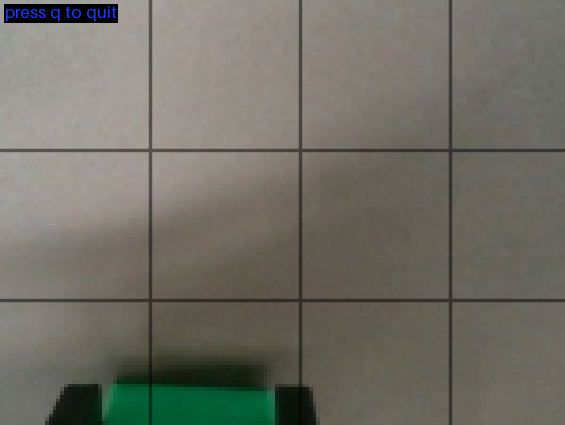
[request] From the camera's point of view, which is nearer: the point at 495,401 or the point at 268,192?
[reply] The point at 268,192.
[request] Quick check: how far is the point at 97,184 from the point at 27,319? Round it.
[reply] 0.04 m.
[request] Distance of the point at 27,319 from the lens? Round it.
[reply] 0.16 m.
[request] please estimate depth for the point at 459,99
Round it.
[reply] 0.15 m.
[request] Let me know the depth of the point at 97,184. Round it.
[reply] 0.15 m.
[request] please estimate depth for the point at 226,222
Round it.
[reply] 0.15 m.
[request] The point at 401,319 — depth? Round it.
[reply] 0.17 m.
